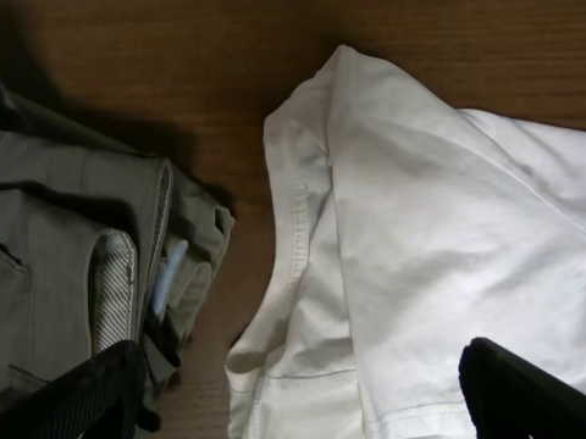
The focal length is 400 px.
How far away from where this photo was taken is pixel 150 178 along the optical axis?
0.211m

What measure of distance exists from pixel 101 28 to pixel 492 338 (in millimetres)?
339

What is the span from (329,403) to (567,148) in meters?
0.233

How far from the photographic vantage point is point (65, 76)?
0.281 meters

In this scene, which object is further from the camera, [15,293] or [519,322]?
[519,322]

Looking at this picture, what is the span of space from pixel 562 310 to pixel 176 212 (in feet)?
0.833

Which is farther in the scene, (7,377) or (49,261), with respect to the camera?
(7,377)

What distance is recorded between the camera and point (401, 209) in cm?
24.8

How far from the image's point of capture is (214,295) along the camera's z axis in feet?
0.867

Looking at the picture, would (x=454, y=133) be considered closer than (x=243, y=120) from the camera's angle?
Yes

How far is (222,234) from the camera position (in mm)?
257

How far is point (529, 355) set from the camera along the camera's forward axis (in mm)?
246

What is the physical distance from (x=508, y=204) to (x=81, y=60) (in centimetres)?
30.9

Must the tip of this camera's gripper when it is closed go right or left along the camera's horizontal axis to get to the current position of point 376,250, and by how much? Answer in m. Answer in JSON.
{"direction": "right", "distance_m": 0.051}

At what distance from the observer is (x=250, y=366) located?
0.259 metres

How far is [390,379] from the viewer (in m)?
0.254

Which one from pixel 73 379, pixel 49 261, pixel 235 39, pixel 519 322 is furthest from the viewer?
pixel 235 39

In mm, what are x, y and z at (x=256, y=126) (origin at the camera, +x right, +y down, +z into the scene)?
(-24, -64, 273)

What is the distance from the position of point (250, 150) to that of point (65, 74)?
14.3 cm

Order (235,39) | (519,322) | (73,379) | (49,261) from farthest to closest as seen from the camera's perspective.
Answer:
(235,39) > (519,322) > (49,261) > (73,379)

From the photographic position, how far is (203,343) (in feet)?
0.859

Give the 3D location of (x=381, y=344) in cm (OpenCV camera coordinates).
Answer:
(5.7, 8.1, 25.5)

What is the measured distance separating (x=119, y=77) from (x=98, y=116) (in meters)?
0.031

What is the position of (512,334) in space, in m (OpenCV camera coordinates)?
(0.139, 0.073, 0.246)

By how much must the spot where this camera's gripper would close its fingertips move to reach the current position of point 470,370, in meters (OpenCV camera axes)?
(0.039, 0.001, -0.005)

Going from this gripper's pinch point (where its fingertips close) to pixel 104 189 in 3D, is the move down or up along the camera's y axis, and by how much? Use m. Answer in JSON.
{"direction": "up", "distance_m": 0.049}

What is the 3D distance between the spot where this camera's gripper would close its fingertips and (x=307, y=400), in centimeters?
18.1
